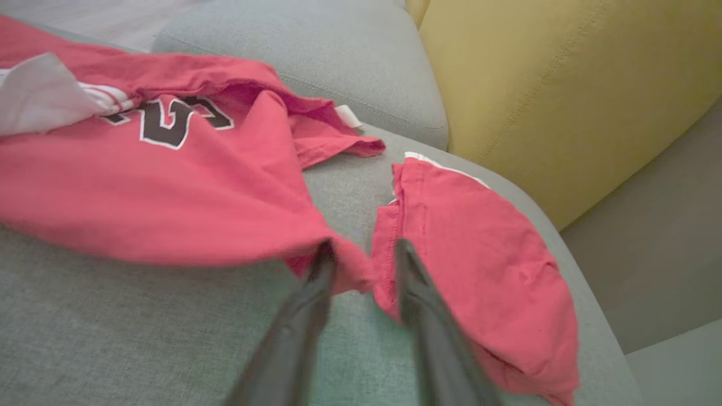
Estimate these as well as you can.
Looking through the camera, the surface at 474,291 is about 17.2 cm away.
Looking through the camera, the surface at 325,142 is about 25.4 cm away.
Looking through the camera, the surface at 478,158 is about 51.5 cm away.
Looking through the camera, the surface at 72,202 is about 12.9 cm away.
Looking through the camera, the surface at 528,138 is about 45.7 cm away.
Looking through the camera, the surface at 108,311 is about 12.5 cm away.
